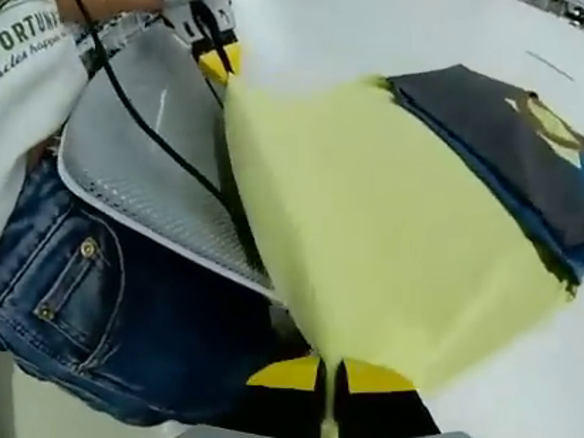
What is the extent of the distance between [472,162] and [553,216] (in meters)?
0.092

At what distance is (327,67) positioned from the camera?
42.4 cm

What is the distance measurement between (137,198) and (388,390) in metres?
0.142

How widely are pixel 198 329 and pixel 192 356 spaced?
23 millimetres

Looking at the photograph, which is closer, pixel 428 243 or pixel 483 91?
pixel 428 243

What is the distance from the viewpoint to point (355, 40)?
0.485 m

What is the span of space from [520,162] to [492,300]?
151 mm

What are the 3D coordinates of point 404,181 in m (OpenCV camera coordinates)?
(0.093, -0.032, 0.238)

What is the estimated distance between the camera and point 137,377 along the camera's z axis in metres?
0.187

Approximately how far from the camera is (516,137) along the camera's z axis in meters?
0.245

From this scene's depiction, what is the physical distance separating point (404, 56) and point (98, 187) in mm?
466

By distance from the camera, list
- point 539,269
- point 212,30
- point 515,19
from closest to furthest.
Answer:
point 539,269
point 212,30
point 515,19

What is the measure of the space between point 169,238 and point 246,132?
129mm

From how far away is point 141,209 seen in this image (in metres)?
0.142

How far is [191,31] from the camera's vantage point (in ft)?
0.939

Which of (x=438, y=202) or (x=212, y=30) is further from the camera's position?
(x=212, y=30)

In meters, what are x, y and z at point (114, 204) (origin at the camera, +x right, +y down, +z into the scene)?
(-0.087, -0.007, 0.129)

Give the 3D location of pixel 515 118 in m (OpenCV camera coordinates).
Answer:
(0.254, -0.118, 0.264)

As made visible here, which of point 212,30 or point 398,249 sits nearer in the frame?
point 398,249

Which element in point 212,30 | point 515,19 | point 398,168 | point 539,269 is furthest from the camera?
point 515,19

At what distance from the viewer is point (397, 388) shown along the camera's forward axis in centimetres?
8.0

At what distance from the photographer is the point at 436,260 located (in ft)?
0.618

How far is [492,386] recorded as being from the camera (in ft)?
0.449
